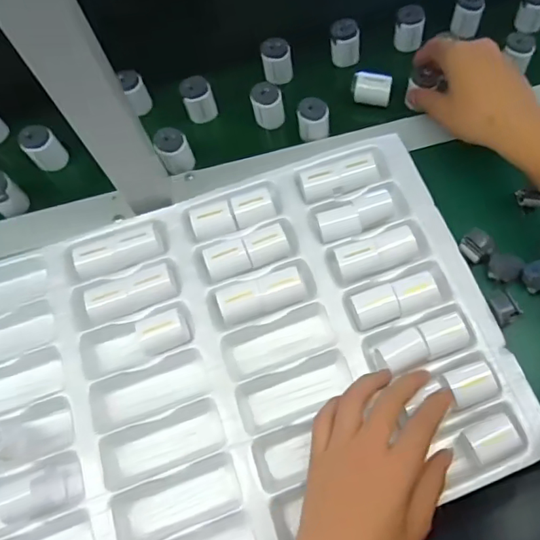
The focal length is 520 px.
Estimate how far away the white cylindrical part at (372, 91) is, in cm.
54.9
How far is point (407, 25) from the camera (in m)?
0.557
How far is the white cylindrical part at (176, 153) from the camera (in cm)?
51.7
